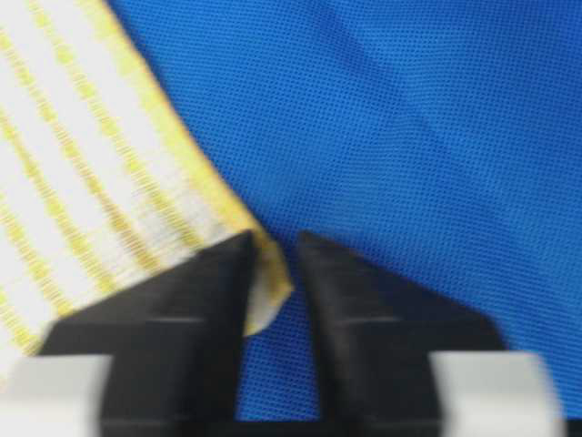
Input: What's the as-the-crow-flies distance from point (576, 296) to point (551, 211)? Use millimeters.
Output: 21 mm
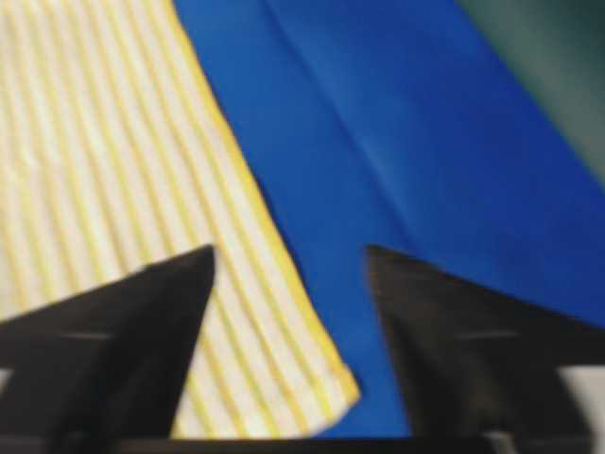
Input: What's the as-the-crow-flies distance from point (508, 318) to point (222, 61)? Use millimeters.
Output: 353 mm
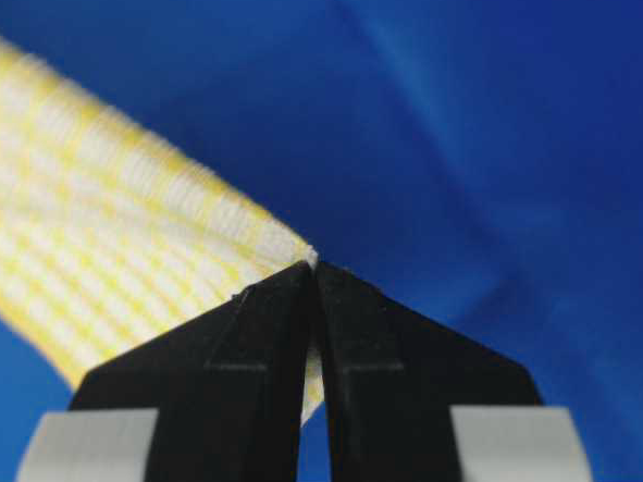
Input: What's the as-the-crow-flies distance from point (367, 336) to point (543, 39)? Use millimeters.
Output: 237 mm
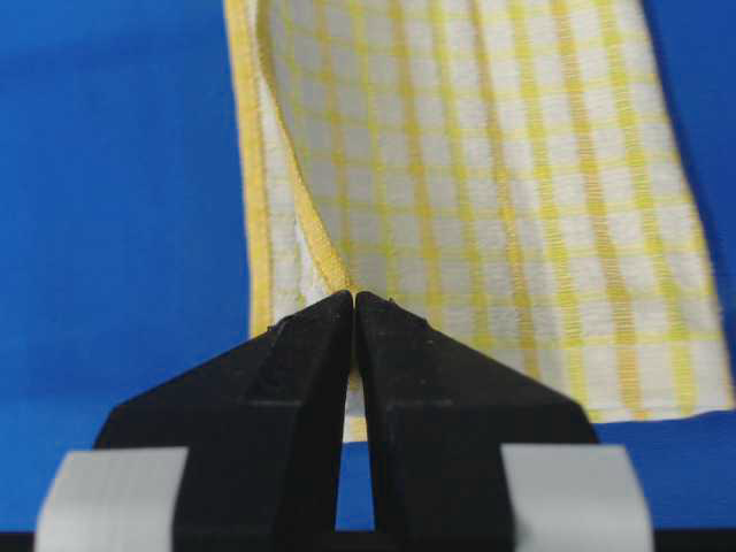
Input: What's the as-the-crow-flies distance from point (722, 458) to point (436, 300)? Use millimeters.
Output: 89 mm
